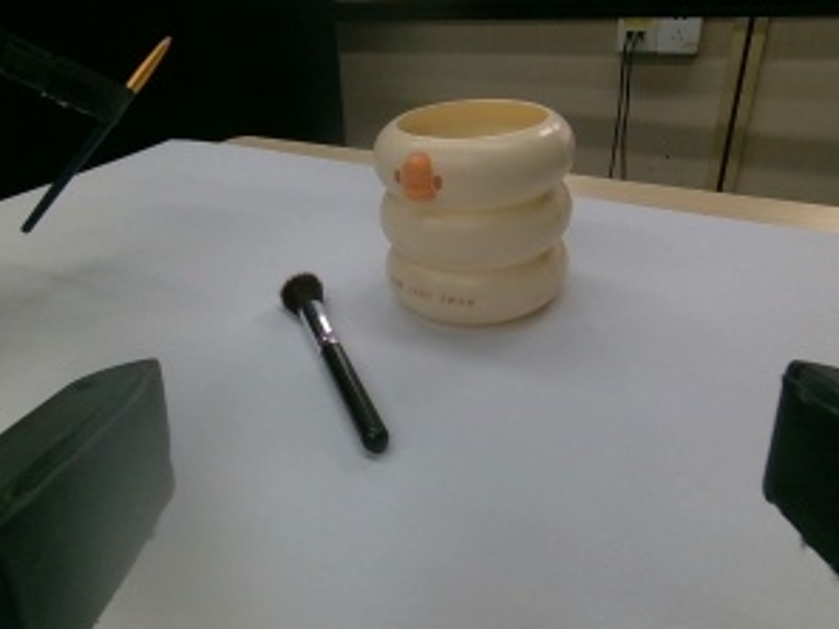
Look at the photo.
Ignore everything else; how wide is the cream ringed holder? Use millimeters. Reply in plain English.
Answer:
In reality, the cream ringed holder is 97 mm wide.
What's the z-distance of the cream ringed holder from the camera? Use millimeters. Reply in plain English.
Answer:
The camera sees the cream ringed holder at a depth of 294 mm.
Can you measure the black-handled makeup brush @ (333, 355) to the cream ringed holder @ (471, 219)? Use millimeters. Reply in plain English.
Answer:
The distance of the black-handled makeup brush from the cream ringed holder is about 94 mm.
